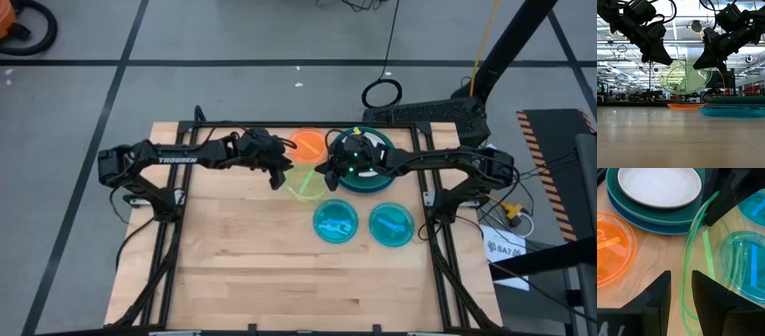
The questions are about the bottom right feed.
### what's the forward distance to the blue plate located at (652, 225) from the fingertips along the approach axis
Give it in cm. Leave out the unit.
19.5

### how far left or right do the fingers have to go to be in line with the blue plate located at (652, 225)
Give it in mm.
40 left

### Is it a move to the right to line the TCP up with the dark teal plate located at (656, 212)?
No.

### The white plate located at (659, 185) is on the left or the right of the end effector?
left

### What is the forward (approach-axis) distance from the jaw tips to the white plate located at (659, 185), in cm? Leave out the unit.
28.7

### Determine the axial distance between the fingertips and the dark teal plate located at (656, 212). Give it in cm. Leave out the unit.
20.7

